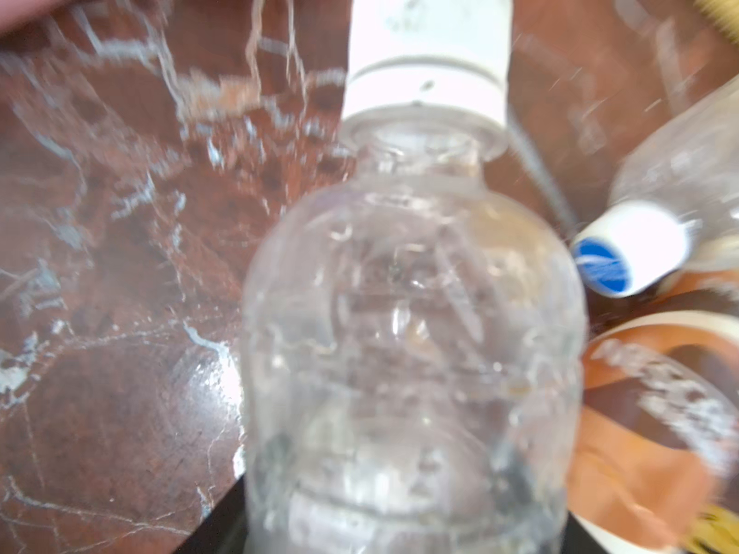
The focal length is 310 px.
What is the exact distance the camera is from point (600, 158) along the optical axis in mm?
152

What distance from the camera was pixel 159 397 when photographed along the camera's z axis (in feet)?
0.448

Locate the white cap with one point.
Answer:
[426,63]

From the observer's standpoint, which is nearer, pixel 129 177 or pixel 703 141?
pixel 703 141

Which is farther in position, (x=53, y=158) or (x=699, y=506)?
(x=53, y=158)

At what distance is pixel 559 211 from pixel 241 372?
0.544ft

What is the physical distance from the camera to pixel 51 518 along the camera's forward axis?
134mm

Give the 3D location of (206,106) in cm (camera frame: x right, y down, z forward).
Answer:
(-6.9, -6.8, 13.7)

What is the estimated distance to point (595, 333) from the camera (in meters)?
0.151

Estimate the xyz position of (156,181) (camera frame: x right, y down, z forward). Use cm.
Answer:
(-8.9, -3.8, 13.6)

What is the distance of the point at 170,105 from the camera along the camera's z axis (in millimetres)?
136

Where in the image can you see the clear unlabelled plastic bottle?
[412, 359]

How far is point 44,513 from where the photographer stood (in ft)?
0.439

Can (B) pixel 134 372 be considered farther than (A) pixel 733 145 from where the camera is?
Yes

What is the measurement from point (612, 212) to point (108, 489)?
0.764ft

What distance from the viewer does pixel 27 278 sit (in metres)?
0.132

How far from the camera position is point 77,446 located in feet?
0.442

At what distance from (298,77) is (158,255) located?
0.094 m

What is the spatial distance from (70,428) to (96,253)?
0.067m
